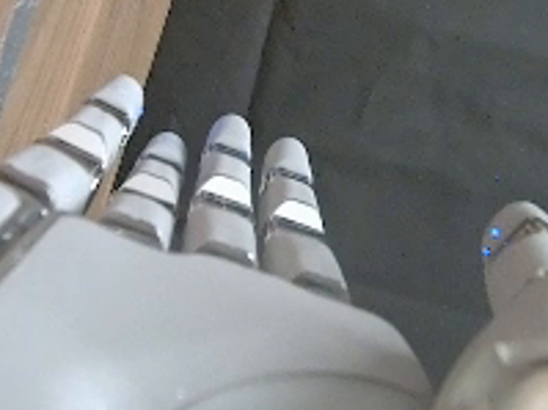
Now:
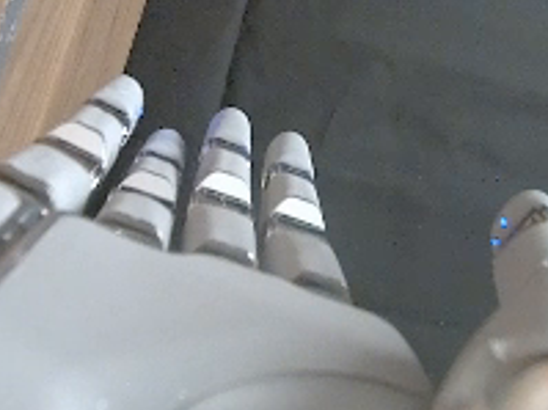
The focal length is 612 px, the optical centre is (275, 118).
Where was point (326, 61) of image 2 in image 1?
[363, 38]
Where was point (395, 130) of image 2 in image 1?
[435, 110]
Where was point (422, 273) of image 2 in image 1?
[463, 258]
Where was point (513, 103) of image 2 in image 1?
out of view
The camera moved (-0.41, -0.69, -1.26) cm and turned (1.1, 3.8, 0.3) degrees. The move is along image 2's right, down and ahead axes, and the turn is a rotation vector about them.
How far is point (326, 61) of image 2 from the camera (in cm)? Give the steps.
Match in image 1: (363, 38)
Lens distortion: small, but non-square pixels can throw off triangulation
Depth by eye ≈ 52.1 cm
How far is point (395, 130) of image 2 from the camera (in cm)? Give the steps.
Match in image 1: (435, 110)
Lens distortion: small
Without the rotation = (435, 110) rotated by (-1.1, -3.8, -0.3) degrees = (392, 121)
Shift in y = 121 − 130 = -9 px, too small to triangulate
Depth by eye ≈ 52.4 cm
